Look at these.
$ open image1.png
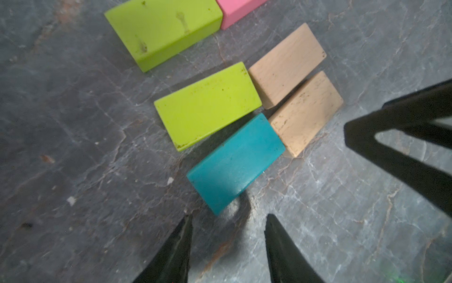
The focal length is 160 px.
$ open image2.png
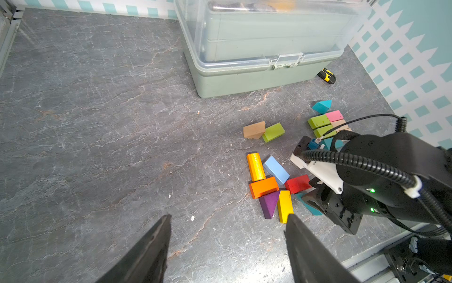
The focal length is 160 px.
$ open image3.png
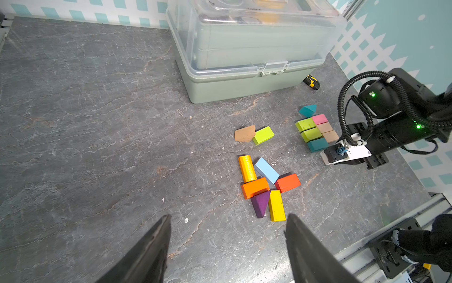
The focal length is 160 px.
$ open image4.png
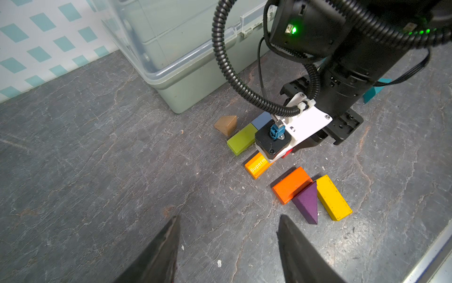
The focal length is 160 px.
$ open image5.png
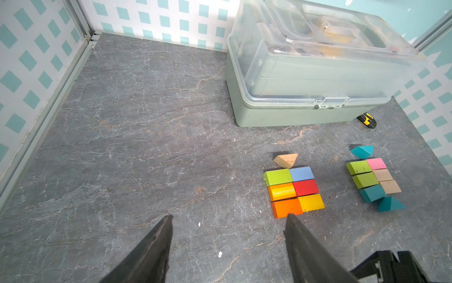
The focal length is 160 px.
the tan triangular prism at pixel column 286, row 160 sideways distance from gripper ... 13.7 cm to the right
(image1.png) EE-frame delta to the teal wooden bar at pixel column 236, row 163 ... 0.5 cm to the right, 3.1 cm up, 1.8 cm forward
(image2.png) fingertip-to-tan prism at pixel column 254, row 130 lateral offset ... 6.6 cm to the right
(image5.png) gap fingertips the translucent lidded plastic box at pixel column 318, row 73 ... 32.8 cm
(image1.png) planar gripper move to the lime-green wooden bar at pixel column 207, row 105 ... 1.2 cm to the left, 6.1 cm up
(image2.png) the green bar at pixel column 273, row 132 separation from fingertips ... 33.4 cm
